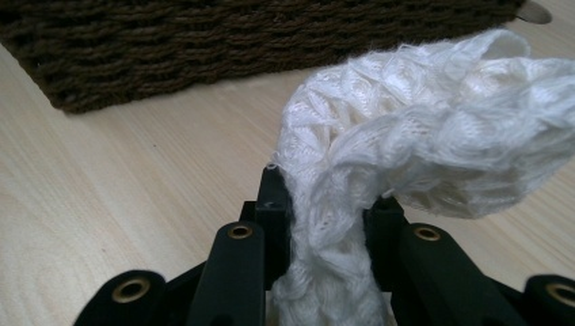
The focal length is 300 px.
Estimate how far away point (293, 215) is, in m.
0.079
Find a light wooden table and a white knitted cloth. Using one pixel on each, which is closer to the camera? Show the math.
Light wooden table: at (122, 197), depth: about 15.4 cm
White knitted cloth: at (419, 148), depth: about 6.5 cm
Comparison: 6.5 < 15.4
Closer to the camera: white knitted cloth
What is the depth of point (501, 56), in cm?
7.1
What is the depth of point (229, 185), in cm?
16.4
